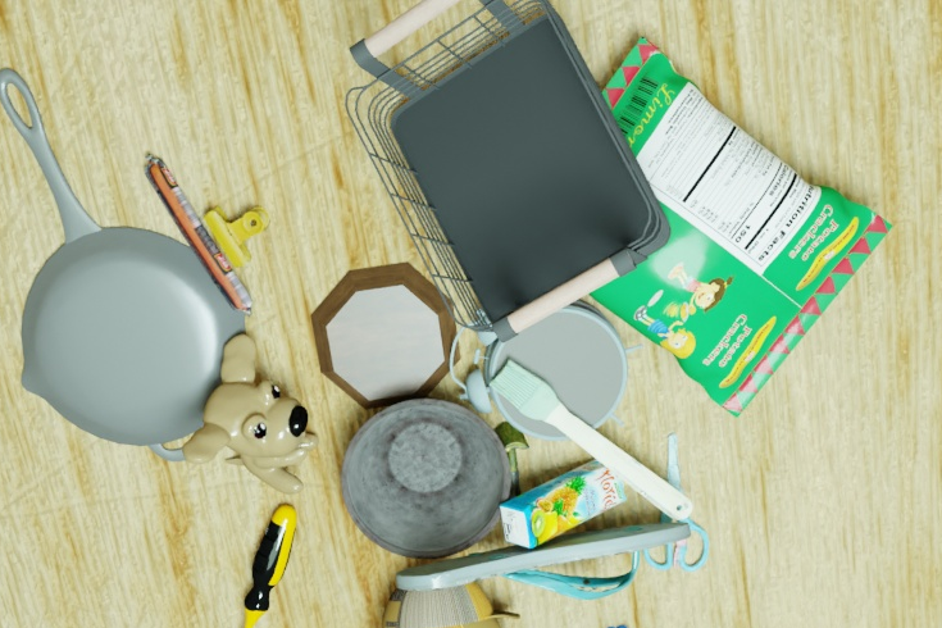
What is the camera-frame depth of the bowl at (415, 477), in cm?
103.4
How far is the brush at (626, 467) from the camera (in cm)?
101.1
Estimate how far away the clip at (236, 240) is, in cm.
98.1
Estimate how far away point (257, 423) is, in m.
0.956
